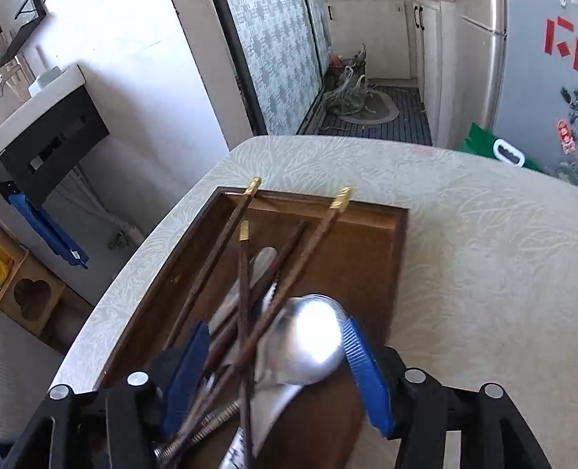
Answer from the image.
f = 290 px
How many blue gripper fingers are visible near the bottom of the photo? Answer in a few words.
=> Two blue fingers
Estimate how far the surface at 310,287 lies from the surface at 183,384 in the physical scene. Give it in cm.
=> 13.9
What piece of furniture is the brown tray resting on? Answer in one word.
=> Table
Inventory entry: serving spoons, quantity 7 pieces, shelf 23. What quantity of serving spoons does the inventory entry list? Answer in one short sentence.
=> The entry lists 7 pieces.
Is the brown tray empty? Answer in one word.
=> No
